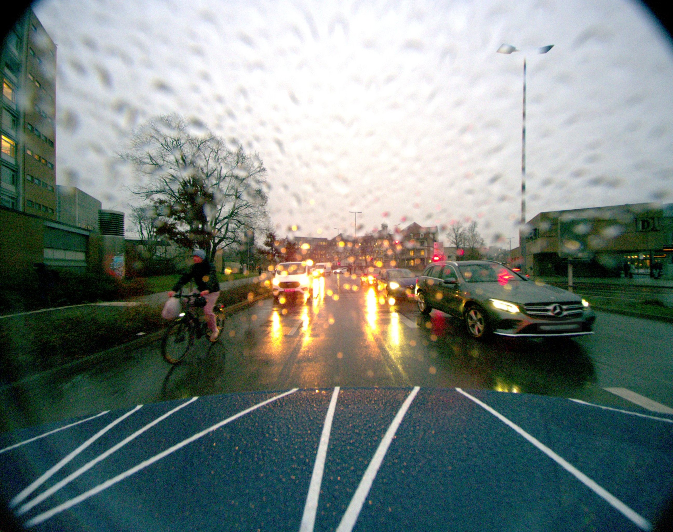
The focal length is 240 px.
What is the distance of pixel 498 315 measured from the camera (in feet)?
14.0

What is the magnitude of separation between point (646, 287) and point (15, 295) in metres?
32.3

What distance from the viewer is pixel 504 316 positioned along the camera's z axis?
4.09 meters

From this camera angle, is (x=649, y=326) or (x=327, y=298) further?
(x=327, y=298)

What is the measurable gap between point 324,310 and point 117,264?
1077cm

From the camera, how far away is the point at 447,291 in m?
5.79

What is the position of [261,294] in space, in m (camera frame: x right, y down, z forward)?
(-4.61, 1.56, 14.30)

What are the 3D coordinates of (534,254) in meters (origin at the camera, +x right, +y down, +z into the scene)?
(25.44, -1.80, 30.49)

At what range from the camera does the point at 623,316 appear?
21.5ft

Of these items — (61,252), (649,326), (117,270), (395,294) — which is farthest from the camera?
(61,252)

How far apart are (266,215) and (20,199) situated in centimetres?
3303

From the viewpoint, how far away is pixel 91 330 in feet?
15.0

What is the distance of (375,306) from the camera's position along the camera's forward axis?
9950mm

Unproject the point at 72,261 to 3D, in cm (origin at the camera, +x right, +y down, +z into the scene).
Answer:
(-2253, -58, 2009)

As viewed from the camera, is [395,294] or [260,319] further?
[395,294]

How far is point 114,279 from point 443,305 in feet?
48.0

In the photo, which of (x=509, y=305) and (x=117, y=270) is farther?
(x=117, y=270)

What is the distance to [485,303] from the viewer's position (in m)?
4.52

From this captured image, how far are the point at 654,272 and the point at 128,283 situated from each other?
43525mm

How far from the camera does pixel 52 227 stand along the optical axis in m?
17.5

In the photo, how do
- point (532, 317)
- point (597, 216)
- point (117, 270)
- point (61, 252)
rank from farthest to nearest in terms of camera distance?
1. point (597, 216)
2. point (61, 252)
3. point (117, 270)
4. point (532, 317)

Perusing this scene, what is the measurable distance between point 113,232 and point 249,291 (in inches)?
280

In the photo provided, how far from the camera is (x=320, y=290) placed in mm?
17767
